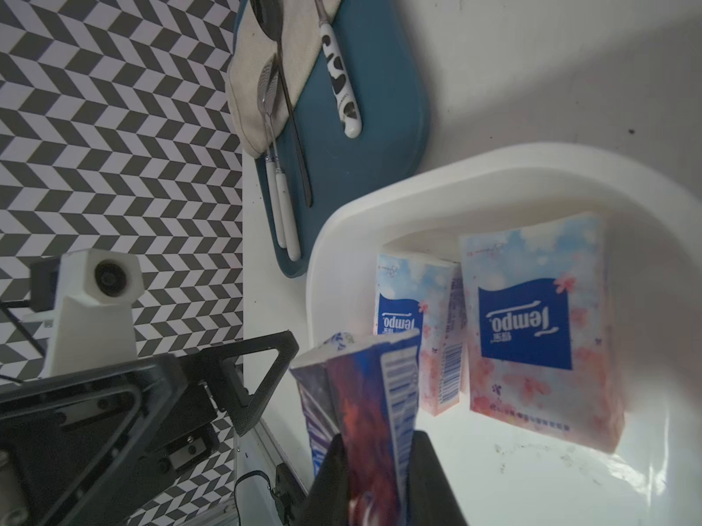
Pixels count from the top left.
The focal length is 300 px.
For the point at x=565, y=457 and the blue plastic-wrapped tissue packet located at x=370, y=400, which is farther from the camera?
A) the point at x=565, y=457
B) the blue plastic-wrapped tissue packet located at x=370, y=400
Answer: A
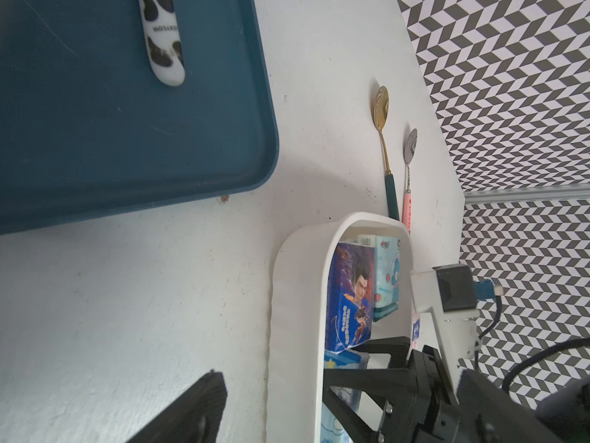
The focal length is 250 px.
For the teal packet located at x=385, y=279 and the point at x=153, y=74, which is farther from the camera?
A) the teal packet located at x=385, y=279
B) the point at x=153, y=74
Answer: A
